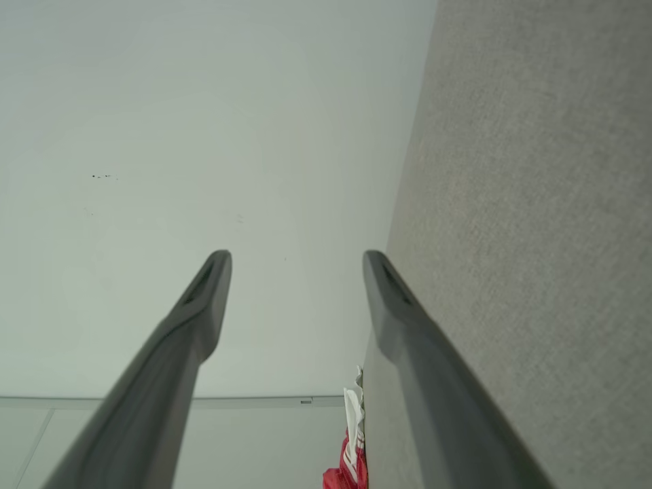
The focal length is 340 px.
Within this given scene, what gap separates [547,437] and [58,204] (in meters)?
0.809

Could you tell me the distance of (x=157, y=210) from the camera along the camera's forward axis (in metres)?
0.634

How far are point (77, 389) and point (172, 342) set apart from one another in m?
1.275

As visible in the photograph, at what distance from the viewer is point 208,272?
0.093m

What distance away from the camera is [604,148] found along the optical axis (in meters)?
0.143

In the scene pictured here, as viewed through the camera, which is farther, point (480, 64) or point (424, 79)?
point (424, 79)

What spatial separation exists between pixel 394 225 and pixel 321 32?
30.0 centimetres

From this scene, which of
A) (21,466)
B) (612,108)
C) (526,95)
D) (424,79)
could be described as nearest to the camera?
(612,108)

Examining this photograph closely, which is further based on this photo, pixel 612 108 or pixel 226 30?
pixel 226 30

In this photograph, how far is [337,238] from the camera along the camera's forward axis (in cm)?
69.2

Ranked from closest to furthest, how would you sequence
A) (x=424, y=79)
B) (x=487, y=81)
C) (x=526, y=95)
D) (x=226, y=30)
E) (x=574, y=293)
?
1. (x=574, y=293)
2. (x=526, y=95)
3. (x=487, y=81)
4. (x=424, y=79)
5. (x=226, y=30)

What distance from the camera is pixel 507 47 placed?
0.657 feet

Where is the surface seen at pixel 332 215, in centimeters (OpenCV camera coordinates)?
(1.2, -5.8, 65.9)

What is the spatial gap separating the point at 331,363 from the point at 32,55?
940 mm

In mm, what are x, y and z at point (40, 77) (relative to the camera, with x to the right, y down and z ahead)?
(-469, -276, 483)

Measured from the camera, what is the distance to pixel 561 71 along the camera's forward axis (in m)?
0.162

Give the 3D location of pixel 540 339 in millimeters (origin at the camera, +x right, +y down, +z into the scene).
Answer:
(110, 49, 178)

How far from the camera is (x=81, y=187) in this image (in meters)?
0.597

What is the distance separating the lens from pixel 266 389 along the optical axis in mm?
1022

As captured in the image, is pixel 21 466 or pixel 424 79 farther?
pixel 21 466

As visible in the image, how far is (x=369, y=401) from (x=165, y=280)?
0.514 meters

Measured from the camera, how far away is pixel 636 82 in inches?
5.08

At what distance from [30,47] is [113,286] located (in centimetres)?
50.7
